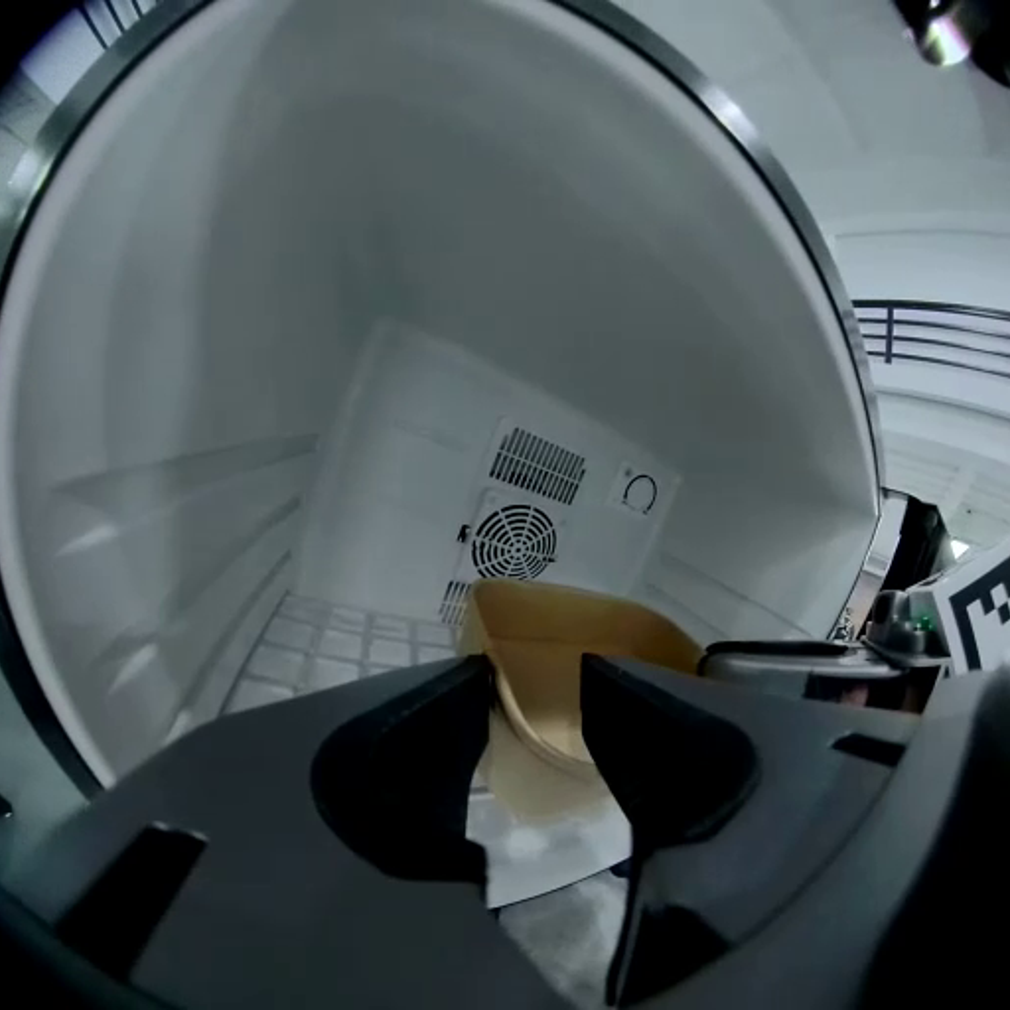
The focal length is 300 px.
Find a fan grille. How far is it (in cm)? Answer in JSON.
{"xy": [515, 541], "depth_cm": 26.2}
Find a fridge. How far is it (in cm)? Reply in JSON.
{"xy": [389, 296], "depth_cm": 15.3}
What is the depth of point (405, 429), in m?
0.214
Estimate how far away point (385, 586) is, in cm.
24.2
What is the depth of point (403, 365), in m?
0.199
